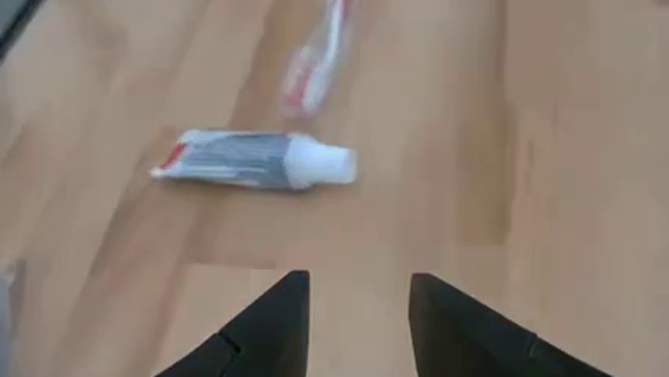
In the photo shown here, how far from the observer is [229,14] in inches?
12.64

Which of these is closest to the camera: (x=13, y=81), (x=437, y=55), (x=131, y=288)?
(x=131, y=288)

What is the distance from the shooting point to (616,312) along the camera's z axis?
17.8 cm

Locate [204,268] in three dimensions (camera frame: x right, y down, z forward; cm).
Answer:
(-5.7, 3.5, 22.0)

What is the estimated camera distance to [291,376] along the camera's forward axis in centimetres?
7.8

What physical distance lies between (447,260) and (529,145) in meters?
0.07

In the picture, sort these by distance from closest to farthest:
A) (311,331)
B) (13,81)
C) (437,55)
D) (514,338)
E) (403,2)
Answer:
(514,338) → (311,331) → (437,55) → (403,2) → (13,81)

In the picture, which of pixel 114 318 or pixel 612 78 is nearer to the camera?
pixel 114 318

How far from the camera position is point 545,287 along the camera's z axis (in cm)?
18.8

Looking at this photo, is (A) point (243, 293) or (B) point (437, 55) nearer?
(A) point (243, 293)

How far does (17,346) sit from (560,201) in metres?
0.24

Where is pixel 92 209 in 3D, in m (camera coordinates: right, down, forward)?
(-0.123, 0.011, 0.252)

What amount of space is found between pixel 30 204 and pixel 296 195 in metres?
0.15

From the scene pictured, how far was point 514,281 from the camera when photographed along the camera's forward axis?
0.19 meters

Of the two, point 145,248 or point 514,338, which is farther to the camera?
point 145,248

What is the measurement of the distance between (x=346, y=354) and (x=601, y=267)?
0.10 m

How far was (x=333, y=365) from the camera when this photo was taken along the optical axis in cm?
18.6

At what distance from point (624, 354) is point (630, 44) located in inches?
5.94

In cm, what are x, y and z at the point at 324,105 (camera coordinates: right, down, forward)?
(-0.5, -4.2, 26.1)

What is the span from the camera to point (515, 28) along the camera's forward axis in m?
0.27

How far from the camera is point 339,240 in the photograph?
215mm

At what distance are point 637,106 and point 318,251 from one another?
0.15 m

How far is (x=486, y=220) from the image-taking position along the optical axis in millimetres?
208
